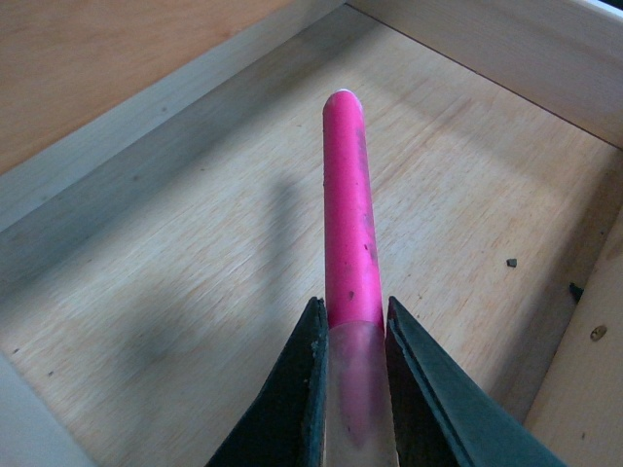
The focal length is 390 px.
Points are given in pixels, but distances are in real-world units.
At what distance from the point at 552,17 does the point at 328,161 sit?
20.5cm

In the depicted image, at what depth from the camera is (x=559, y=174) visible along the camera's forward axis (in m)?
0.253

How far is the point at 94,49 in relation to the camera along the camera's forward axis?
87mm

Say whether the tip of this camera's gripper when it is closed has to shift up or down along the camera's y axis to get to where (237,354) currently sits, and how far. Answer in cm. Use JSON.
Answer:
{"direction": "down", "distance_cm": 3.8}

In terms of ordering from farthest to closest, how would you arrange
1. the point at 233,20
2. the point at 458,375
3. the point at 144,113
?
the point at 144,113
the point at 233,20
the point at 458,375

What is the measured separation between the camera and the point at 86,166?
0.225 metres

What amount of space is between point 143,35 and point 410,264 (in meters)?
0.169

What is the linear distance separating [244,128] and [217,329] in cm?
13.6

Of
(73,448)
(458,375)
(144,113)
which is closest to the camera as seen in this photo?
(458,375)

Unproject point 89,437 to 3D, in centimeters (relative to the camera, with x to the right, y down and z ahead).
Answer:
(-9.5, 8.5, 16.4)

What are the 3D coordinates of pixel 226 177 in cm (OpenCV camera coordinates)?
(-5.2, -3.8, 24.0)

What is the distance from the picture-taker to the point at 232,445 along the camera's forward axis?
0.197 feet

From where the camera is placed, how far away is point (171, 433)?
0.550 feet

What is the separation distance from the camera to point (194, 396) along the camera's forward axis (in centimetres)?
17.6

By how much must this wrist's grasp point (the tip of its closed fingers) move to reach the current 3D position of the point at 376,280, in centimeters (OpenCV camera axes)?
(0.8, -0.7, 0.8)

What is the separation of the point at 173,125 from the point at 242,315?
13.9cm

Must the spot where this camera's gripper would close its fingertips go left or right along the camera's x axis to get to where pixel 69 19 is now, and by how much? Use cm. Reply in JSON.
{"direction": "left", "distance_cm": 6.0}

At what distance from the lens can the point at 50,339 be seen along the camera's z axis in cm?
18.1

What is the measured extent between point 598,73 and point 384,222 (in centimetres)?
16.8

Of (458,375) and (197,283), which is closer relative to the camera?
(458,375)

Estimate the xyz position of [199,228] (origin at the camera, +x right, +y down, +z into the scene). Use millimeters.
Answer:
(-64, -6, 221)

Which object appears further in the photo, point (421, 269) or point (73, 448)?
point (421, 269)

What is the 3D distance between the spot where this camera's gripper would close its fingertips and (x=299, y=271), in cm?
11.0

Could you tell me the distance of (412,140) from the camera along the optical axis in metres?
0.260

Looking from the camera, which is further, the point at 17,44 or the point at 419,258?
the point at 419,258

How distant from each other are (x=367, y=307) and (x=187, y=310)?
0.401 feet

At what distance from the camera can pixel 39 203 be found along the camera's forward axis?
212 mm
